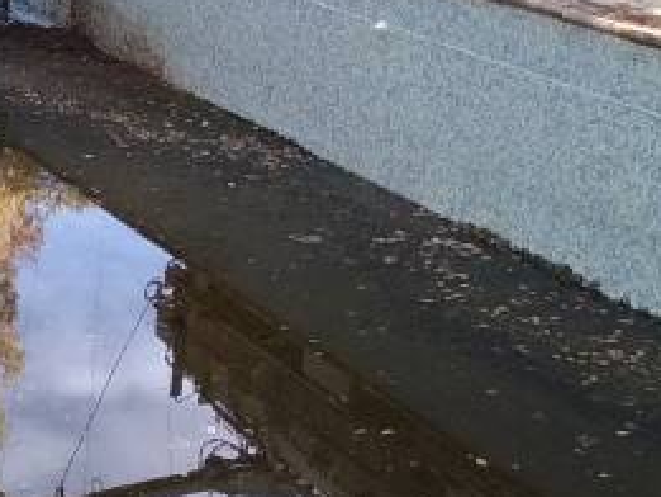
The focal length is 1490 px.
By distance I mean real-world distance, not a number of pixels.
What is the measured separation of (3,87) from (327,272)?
3.63 meters

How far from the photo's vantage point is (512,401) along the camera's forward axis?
5.91 m

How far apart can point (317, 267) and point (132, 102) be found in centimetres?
291

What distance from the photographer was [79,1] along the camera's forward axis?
10898 millimetres

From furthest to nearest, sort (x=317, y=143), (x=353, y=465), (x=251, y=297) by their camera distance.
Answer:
(x=317, y=143) → (x=251, y=297) → (x=353, y=465)

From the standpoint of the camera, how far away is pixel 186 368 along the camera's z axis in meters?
6.17

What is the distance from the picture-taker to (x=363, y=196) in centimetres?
803

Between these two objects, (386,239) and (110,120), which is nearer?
(386,239)

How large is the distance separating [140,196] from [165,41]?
2.20 meters

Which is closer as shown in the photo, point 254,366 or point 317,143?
point 254,366

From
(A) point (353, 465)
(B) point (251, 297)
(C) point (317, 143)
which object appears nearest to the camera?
(A) point (353, 465)

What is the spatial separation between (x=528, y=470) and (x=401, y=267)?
186 cm

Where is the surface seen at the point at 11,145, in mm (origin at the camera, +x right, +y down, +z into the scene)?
(-1892, -605, 8673)

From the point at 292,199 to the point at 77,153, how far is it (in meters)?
1.45

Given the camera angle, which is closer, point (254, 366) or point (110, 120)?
point (254, 366)

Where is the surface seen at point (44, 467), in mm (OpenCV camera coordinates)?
(-1018, 778, 5271)

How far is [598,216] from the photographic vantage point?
684 centimetres

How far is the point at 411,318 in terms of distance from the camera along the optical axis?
21.6 feet

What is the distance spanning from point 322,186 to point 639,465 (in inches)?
124

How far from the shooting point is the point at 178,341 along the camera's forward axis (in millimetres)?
6394

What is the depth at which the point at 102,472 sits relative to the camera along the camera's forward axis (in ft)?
17.4

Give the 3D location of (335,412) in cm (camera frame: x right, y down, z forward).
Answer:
(1, 63, 588)

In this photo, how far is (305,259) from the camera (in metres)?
7.19
